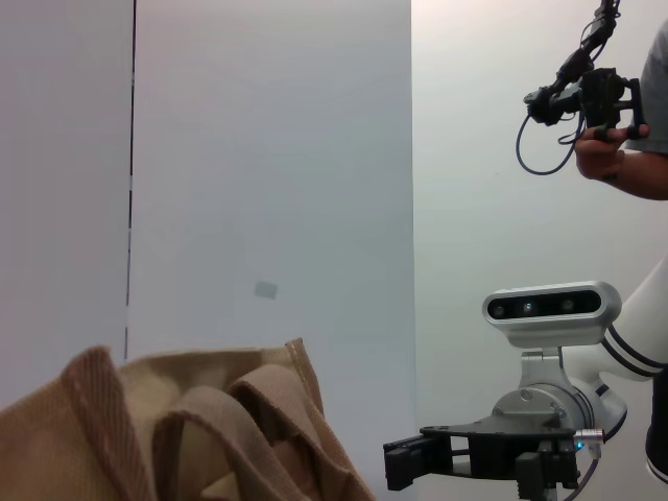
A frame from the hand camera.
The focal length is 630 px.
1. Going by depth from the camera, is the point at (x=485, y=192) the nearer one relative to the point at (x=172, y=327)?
No.
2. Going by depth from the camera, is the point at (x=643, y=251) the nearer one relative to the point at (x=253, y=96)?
No.
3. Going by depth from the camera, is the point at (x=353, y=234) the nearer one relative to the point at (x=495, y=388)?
Yes.
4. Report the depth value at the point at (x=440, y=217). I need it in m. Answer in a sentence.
That's 1.74 metres.
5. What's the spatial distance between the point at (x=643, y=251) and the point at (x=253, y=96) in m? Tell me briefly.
Around 1.18 metres, point to point.
